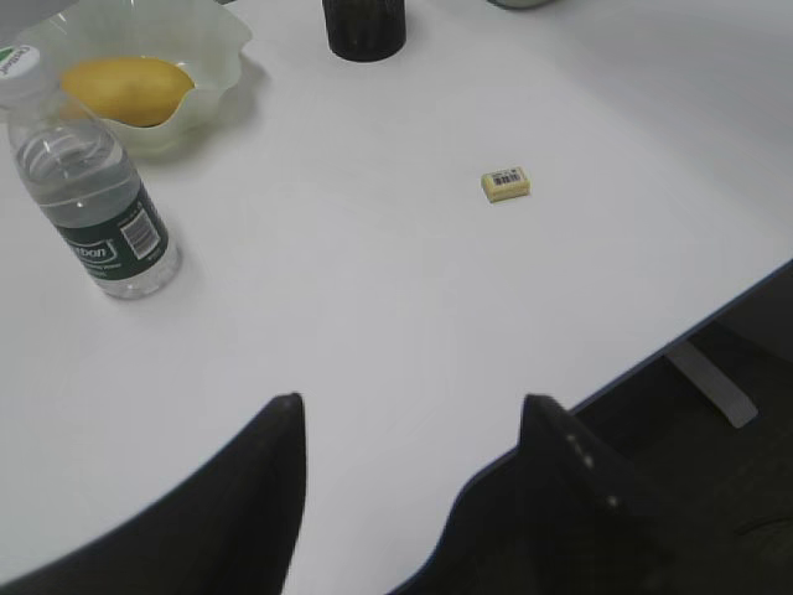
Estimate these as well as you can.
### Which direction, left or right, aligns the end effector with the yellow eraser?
right

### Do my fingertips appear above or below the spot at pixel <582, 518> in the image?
above

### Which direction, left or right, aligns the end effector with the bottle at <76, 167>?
left

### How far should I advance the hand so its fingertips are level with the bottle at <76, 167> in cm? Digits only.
24.2

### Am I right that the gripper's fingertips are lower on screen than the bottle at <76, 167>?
yes

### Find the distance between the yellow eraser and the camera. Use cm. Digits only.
46.6

